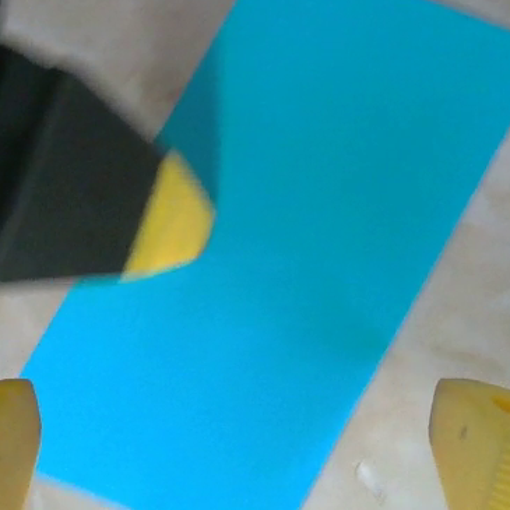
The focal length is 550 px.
sideways move needed to align with the teal paper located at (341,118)? In cm, please. Leave out the unit. Positive means left.
-3.9
Quick one: depth of the teal paper? In cm, please. Leave out the unit.
19.9
Up-down offset from the TCP line to the teal paper, per the wrist camera? In cm, please. Leave out the unit. Positive means up.
1.2
